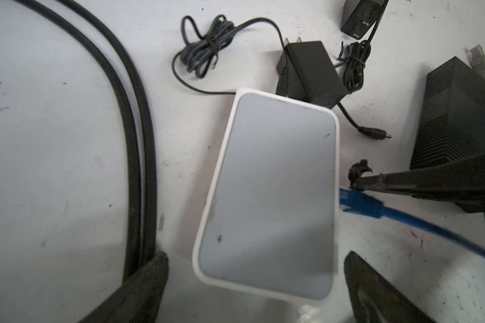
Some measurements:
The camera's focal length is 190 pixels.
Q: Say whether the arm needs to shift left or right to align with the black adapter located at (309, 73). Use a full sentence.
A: The black adapter located at (309, 73) is positioned to the gripper's right.
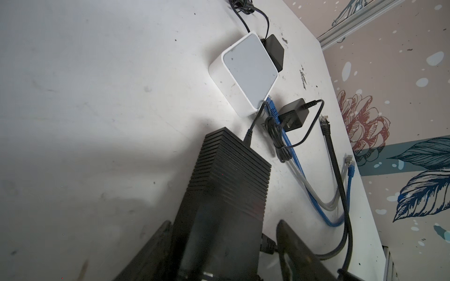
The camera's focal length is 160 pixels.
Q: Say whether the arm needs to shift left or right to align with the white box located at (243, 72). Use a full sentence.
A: The white box located at (243, 72) is positioned to the gripper's right.
